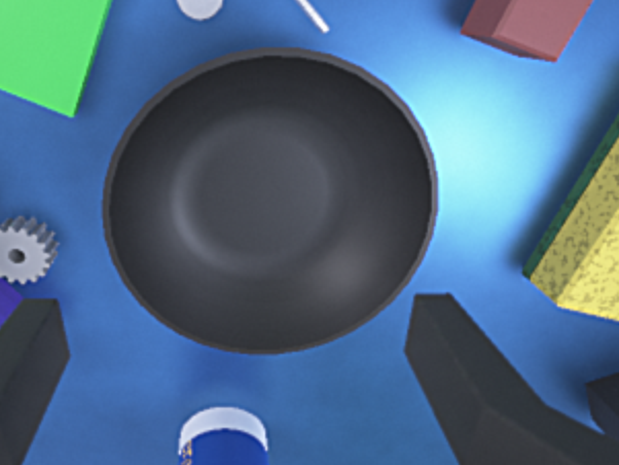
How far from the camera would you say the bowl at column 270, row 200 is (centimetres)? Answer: approximately 21.3 cm
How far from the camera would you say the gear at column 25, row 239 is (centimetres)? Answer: approximately 18.8 cm
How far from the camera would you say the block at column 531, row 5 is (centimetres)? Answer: approximately 17.2 cm
